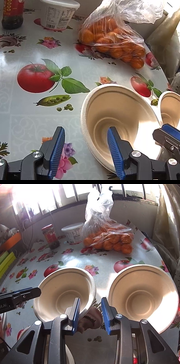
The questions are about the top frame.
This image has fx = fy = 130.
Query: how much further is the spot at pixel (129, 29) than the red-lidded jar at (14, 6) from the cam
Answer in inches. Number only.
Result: 4.7
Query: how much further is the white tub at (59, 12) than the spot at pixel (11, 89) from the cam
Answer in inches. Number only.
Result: 4.3
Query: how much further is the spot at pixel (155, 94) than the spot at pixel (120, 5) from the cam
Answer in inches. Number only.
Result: 2.2
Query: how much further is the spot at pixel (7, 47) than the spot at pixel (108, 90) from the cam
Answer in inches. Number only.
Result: 1.6
